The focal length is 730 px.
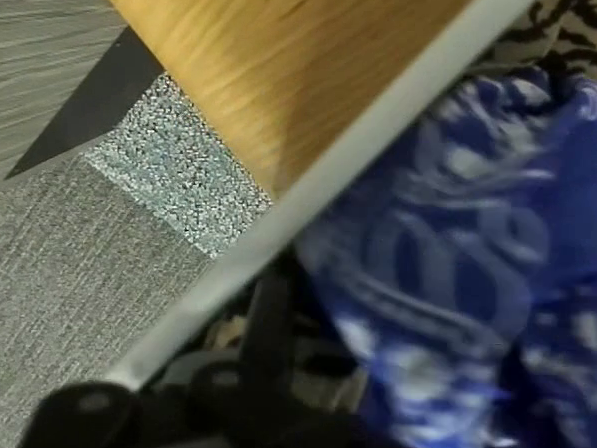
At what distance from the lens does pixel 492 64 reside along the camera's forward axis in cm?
18.1

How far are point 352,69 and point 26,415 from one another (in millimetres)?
1037

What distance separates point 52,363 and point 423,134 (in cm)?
103.0

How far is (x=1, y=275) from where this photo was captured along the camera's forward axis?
1.06 meters

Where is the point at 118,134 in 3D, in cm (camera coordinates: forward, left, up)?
(95.9, 22.9, 11.6)

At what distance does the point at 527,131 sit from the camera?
0.17 meters

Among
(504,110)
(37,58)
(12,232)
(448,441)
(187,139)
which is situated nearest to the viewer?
(448,441)

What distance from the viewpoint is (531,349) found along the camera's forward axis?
0.475ft

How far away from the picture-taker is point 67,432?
4.07 inches

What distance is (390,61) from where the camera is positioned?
0.806 ft

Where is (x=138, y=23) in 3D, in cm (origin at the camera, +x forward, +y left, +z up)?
(27.1, 5.8, 7.3)

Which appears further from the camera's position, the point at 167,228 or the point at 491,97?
the point at 167,228

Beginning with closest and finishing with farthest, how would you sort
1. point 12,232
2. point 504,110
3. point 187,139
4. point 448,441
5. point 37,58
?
1. point 448,441
2. point 504,110
3. point 37,58
4. point 187,139
5. point 12,232

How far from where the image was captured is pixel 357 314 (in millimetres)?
146

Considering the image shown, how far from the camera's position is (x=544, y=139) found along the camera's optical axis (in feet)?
0.54

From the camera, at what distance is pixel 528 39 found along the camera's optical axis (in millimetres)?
186

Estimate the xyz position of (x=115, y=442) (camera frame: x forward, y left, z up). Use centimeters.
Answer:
(10.1, 2.4, -2.9)

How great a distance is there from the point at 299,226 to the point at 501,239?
0.192 ft

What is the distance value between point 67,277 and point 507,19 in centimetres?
101.5

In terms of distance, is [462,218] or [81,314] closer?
[462,218]

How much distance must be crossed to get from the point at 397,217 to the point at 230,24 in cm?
13.2

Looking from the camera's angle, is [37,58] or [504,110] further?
[37,58]

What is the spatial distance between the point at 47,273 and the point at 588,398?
0.99m
